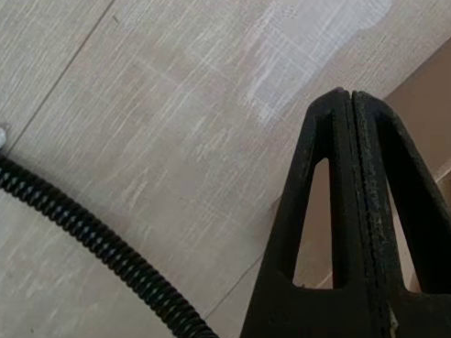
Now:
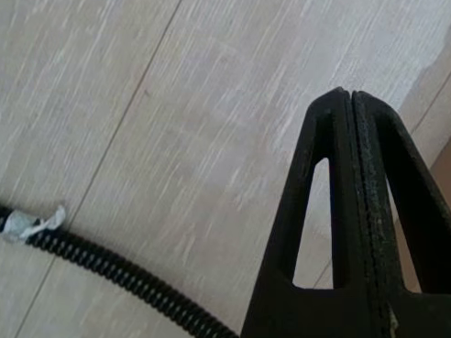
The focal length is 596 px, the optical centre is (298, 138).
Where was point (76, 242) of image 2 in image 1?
[14, 170]
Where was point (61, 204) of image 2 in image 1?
[2, 127]
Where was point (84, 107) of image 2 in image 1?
[42, 23]
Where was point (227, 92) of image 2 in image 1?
[205, 33]
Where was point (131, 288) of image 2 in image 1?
[69, 228]
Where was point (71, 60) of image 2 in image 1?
out of view
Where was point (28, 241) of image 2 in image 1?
out of view
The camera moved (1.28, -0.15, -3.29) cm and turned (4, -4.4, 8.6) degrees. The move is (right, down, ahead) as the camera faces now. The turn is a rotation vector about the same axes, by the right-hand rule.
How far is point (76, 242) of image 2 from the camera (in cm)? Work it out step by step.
Same point in image 1: (14, 170)
Lens distortion: small
Without the rotation = (14, 170) rotated by (-4, 4.4, -8.6) degrees = (77, 248)
Disparity in y = 248 - 242 = 6 px, too small to triangulate
Depth ~ 44.2 cm
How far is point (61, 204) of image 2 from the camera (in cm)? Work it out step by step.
Same point in image 1: (2, 127)
Lens distortion: small
Without the rotation = (2, 127) rotated by (-4, 4.4, -8.6) degrees = (61, 208)
Disparity in y = 208 - 204 = 4 px, too small to triangulate
Depth ~ 44.7 cm
